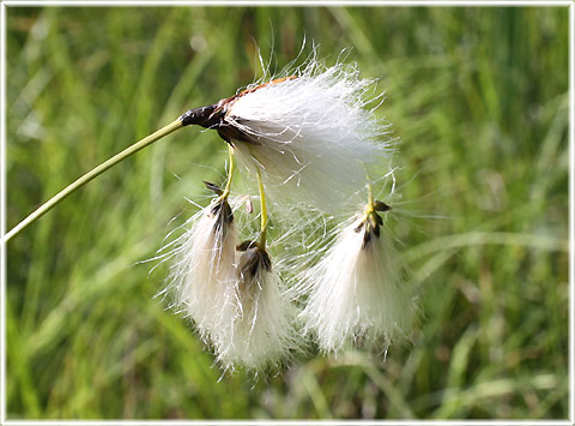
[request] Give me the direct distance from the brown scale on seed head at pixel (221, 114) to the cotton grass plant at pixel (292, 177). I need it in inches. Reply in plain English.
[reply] roughly 0.7 inches
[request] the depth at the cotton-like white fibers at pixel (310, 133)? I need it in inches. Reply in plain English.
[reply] Maybe 7.8 inches.
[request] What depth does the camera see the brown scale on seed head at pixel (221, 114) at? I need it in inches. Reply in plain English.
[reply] Somewhere near 7.7 inches.
